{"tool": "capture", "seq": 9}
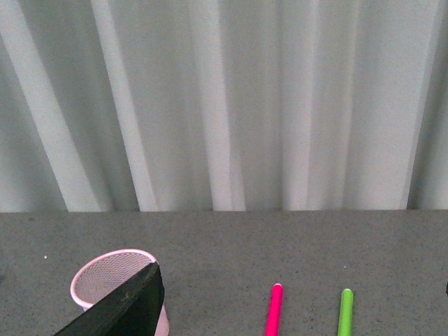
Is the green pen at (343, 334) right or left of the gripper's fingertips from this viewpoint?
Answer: right
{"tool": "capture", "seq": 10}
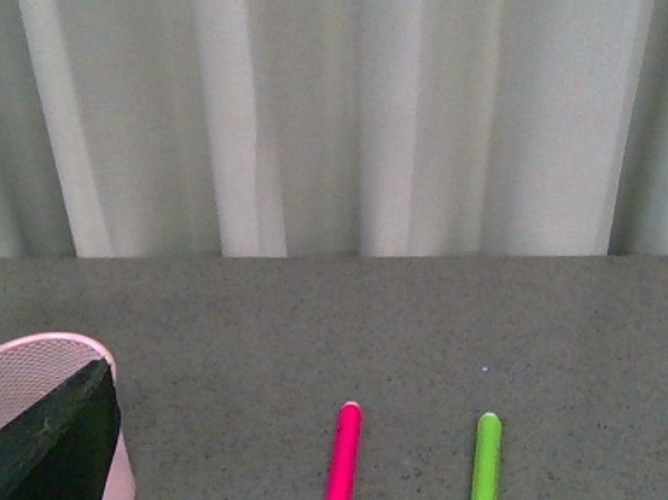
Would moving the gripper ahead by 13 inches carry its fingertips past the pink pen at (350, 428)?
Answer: yes
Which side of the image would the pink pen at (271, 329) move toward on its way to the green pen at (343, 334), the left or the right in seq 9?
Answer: right
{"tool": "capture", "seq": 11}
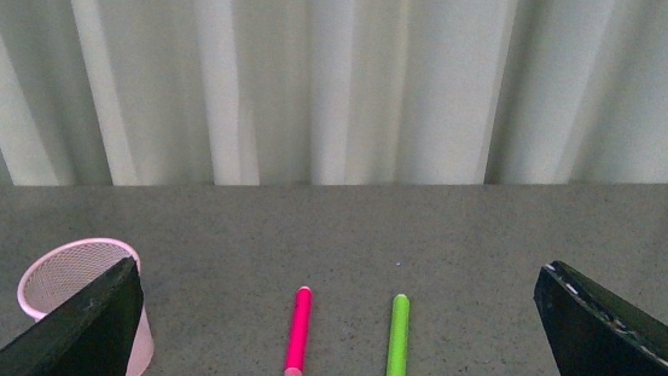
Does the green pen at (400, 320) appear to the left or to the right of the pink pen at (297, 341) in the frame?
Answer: right
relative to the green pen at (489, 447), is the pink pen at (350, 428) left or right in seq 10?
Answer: left
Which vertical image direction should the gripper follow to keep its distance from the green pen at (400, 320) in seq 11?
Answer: up
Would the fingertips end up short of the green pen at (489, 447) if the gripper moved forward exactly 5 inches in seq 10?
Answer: yes
